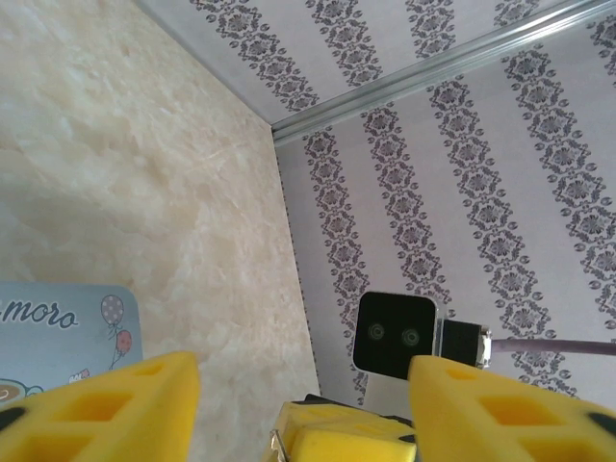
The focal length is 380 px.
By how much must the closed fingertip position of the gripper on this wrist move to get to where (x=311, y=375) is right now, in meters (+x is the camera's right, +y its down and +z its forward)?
(0.015, 0.196, 0.520)

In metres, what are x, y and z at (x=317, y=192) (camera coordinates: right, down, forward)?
(0.032, -0.087, 0.786)

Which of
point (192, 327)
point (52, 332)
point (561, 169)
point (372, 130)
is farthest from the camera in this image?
point (372, 130)

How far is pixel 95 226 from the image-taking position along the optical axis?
0.31 meters

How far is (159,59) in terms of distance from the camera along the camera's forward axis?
46.4 cm

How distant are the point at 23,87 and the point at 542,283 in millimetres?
698

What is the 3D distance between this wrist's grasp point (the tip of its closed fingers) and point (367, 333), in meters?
0.11

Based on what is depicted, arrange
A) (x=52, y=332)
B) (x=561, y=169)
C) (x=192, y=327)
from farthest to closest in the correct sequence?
1. (x=561, y=169)
2. (x=192, y=327)
3. (x=52, y=332)

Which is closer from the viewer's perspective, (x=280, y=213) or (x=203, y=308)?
(x=203, y=308)

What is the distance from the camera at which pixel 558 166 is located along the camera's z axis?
617mm

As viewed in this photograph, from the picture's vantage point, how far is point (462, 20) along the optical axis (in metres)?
0.64

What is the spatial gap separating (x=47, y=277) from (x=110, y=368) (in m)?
0.10

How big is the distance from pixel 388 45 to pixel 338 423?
680mm

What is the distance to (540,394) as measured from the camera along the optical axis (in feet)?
0.23

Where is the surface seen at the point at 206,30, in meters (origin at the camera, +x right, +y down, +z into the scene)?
(-0.141, -0.302, 0.557)

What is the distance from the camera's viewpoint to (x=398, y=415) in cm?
18.5

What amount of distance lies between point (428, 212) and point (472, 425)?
0.66 m

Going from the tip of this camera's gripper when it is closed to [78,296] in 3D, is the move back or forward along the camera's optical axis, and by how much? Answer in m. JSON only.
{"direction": "forward", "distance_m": 0.104}

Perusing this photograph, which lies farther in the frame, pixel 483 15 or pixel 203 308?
pixel 483 15

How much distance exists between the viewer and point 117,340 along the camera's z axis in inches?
8.35

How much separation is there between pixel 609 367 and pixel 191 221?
2.036 feet

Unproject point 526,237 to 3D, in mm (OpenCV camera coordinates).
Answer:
(370, 5, 617)

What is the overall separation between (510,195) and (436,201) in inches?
4.73

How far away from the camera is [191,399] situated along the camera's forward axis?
0.293 ft

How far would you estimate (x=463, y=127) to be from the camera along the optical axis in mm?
690

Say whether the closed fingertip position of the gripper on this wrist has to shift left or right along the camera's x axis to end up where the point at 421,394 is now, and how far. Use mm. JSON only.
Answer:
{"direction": "right", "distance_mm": 27}

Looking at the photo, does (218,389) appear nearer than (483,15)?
Yes
